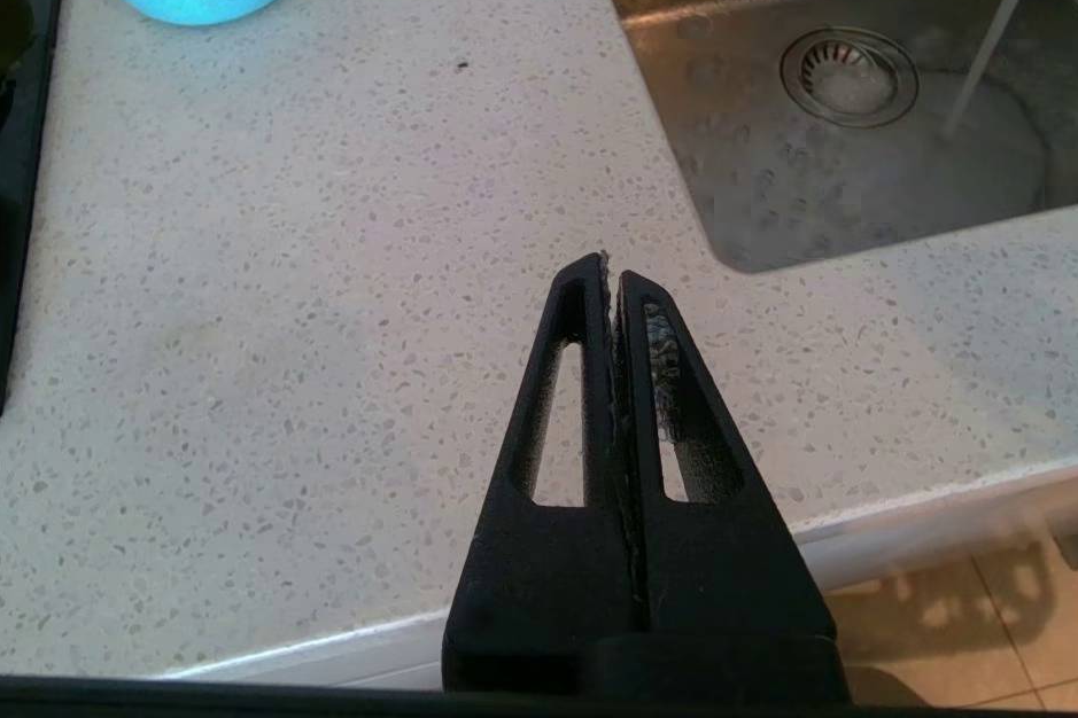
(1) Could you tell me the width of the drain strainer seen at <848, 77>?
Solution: 4.7 inches
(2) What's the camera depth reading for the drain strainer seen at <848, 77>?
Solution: 26.5 inches
